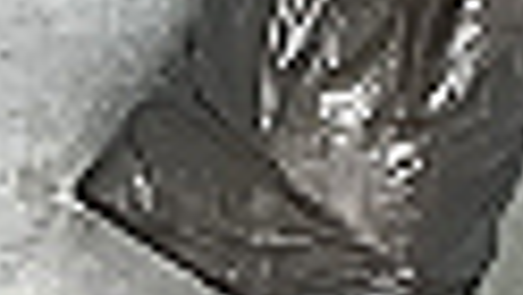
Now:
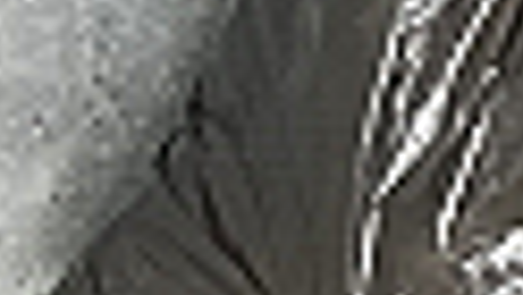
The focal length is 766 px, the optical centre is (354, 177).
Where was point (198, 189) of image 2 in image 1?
[189, 83]
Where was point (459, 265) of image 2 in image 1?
[316, 101]
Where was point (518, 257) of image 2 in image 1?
[346, 98]
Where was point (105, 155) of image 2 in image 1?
[127, 83]
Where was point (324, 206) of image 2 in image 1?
[254, 74]
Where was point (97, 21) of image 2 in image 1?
out of view
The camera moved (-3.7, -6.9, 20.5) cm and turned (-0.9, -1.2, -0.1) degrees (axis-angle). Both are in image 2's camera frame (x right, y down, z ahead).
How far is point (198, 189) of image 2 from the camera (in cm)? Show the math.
In image 1: (189, 83)
Lens distortion: small
With the camera's turn undone = (189, 83) rotated by (0.9, 1.2, 0.1) degrees = (206, 71)
Shift in y = 71 − 189 = -118 px
Pixels from centre = 71 − 177 = -106 px
Depth = (focal length × move down − pixels from centre × move ahead) ÷ shift = (766 × (-6.9) − (-106) × 20.5) ÷ (-118) = (-5285.4 − (-2173)) ÷ (-118) = -3112.4 ÷ (-118) = 26.4 cm
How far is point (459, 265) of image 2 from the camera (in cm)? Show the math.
In image 1: (316, 101)
Lens distortion: small
With the camera's turn undone = (316, 101) rotated by (0.9, 1.2, 0.1) degrees = (332, 89)
Shift in y = 89 − 265 = -176 px
Pixels from centre = 89 − 177 = -88 px
Depth = (focal length × move down − pixels from centre × move ahead) ÷ shift = (766 × (-6.9) − (-88) × 20.5) ÷ (-176) = (-5285.4 − (-1804)) ÷ (-176) = -3481.4 ÷ (-176) = 19.8 cm
